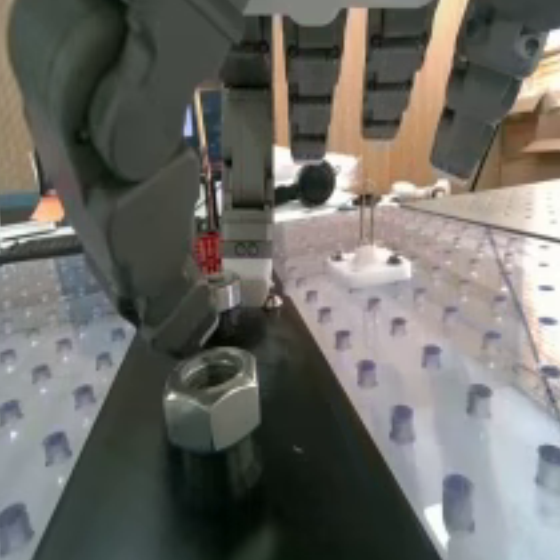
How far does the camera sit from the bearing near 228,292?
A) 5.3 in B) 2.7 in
A) 5.3 in
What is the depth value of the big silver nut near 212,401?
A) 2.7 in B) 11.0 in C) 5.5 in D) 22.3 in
A) 2.7 in
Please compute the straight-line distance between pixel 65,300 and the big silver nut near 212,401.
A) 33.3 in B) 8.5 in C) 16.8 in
B) 8.5 in
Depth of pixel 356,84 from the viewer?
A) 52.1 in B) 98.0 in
B) 98.0 in
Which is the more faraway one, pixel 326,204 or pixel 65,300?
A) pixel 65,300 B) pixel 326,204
B) pixel 326,204
